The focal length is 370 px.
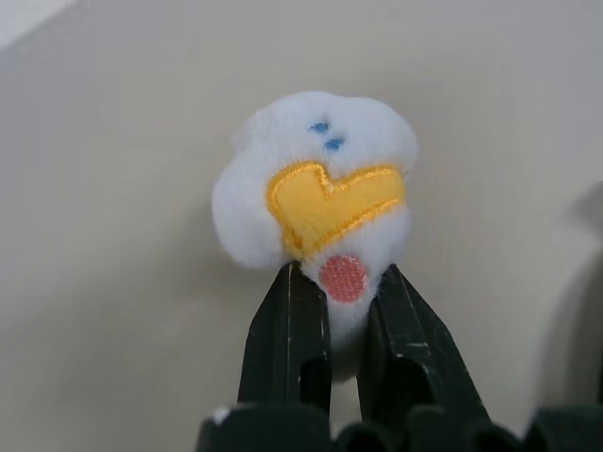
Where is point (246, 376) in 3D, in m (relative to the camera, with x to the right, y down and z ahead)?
(-0.009, 0.024, 0.062)

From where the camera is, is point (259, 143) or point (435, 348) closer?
point (435, 348)

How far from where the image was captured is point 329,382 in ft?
0.213

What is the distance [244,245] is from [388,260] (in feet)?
0.105

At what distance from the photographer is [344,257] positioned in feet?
0.239

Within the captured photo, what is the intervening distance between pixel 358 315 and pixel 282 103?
5.4 centimetres

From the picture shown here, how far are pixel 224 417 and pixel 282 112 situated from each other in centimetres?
6.7

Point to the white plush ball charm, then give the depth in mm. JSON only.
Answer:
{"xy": [317, 170], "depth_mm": 82}

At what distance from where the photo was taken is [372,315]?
69 mm

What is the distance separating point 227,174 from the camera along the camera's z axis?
8.8 centimetres

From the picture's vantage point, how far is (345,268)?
0.237 feet

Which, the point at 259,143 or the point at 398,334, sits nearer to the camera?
the point at 398,334

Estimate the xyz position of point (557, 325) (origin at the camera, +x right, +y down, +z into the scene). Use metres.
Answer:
(0.068, 0.025, 0.096)

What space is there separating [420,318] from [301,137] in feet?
0.155

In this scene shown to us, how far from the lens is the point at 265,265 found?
3.34 inches

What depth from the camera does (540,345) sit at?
94 millimetres

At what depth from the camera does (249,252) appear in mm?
85
